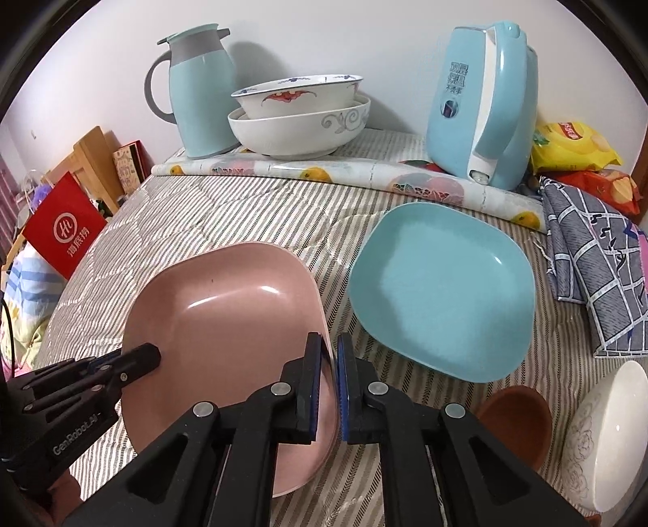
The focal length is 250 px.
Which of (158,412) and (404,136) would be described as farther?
(404,136)

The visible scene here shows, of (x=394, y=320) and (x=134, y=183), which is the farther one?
(x=134, y=183)

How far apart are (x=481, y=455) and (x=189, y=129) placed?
479mm

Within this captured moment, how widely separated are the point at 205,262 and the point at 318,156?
199 mm

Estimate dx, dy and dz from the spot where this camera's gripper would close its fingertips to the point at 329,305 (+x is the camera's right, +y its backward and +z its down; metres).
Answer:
(-0.001, -0.060, -0.015)

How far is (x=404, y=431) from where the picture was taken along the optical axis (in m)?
0.06

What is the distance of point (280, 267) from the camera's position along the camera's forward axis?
161 millimetres

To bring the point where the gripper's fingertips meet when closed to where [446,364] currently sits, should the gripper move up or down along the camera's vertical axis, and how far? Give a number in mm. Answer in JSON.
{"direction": "down", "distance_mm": 24}

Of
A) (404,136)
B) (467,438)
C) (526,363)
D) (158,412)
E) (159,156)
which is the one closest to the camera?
(467,438)

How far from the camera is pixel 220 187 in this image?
29.8 cm

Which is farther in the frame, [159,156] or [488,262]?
[159,156]

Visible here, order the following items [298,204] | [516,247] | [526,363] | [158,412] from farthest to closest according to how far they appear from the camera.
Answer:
[298,204] > [516,247] > [526,363] > [158,412]

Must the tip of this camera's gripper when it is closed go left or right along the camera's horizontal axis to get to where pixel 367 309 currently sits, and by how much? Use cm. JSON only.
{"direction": "right", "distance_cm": 2.6}

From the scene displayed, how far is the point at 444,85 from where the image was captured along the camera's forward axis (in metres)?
0.20

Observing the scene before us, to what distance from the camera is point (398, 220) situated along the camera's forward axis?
0.21m

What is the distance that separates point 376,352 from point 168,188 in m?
0.38

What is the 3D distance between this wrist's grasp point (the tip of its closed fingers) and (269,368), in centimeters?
4.3

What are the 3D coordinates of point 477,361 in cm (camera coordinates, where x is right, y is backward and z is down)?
(10.5, -14.7, 6.0)

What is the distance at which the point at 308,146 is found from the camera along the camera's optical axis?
0.843ft

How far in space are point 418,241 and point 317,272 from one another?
94 mm

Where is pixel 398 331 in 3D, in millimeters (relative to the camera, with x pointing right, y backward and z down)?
(49, -171, 39)

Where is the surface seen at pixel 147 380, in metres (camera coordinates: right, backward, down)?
(-0.121, -0.123, 0.070)

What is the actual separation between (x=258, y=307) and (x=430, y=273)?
0.450ft

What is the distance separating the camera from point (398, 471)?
0.142 ft

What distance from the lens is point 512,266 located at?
0.17 m

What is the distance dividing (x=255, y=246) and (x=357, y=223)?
0.11m

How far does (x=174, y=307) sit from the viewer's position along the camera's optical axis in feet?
0.52
